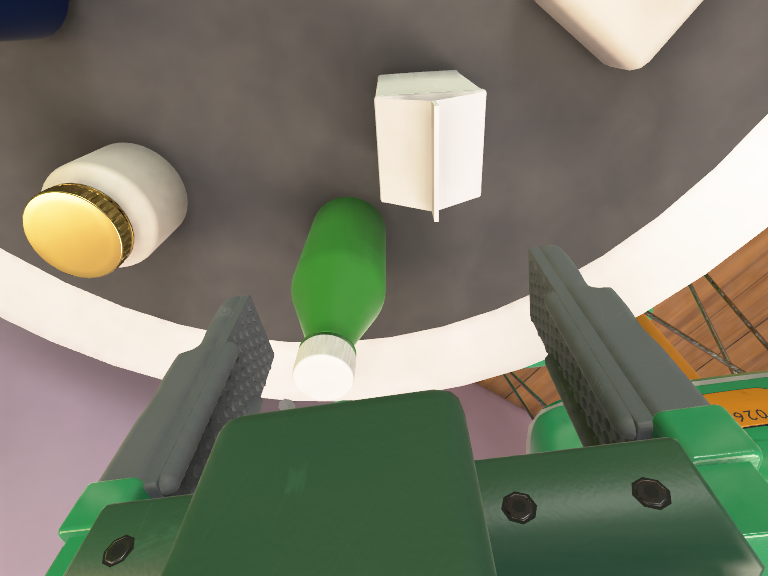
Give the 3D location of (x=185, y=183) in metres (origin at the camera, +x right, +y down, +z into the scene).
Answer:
(-0.153, -0.081, 0.344)

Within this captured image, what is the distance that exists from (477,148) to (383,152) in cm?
4.8

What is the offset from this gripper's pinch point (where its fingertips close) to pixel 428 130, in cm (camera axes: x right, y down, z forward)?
(1.8, -8.0, 5.0)

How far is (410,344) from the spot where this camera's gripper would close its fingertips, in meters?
0.278

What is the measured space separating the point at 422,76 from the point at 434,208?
0.378ft

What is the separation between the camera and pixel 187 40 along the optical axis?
29.5 cm

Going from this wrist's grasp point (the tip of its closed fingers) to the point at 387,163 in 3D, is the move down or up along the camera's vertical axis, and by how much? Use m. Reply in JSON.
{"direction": "up", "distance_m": 0.070}

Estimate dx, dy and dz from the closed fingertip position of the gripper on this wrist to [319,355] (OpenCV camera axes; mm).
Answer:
(-33, 25, 50)

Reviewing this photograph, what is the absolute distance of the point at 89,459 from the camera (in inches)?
24.64

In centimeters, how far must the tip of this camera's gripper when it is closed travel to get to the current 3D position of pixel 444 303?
24.7

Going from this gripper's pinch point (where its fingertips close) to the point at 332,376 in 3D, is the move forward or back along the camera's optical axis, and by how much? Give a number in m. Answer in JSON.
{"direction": "forward", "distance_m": 0.056}

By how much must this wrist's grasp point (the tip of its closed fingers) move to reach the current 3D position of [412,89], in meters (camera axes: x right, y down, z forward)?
(0.012, -0.110, 0.075)

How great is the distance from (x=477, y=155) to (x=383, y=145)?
0.159 ft

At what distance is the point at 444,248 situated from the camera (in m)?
0.371

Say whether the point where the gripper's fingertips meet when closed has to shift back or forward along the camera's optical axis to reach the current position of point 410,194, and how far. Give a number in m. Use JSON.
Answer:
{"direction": "forward", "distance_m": 0.073}

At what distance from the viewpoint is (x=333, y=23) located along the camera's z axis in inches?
11.38

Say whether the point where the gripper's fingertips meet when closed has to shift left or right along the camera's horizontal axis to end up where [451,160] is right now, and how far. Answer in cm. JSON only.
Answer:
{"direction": "right", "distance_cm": 3.0}

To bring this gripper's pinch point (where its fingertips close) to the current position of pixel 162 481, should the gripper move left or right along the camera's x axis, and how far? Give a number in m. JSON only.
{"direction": "left", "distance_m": 0.049}

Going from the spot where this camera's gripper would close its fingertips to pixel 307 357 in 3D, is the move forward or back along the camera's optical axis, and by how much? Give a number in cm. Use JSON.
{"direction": "forward", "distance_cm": 5.1}

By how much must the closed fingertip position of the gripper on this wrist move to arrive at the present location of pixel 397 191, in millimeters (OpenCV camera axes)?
(4, -57, 77)
